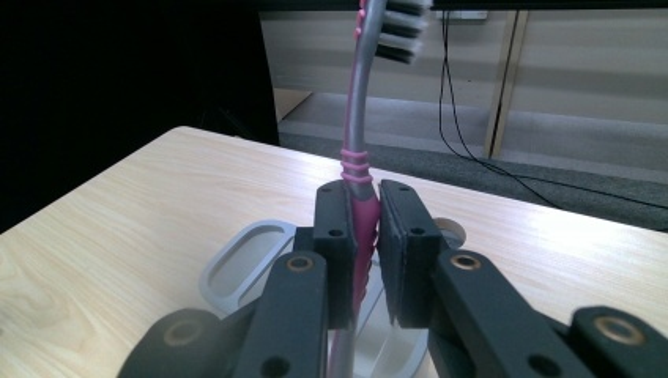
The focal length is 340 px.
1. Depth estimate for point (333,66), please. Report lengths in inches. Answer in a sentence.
The depth of point (333,66) is 65.0 inches.
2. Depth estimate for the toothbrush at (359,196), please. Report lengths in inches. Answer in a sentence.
The depth of the toothbrush at (359,196) is 4.0 inches.
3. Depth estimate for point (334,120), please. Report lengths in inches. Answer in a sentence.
The depth of point (334,120) is 80.0 inches.
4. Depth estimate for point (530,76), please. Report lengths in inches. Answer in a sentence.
The depth of point (530,76) is 51.4 inches.
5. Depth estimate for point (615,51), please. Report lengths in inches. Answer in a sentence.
The depth of point (615,51) is 45.2 inches.
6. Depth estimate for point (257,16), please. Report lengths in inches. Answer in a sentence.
The depth of point (257,16) is 48.4 inches.
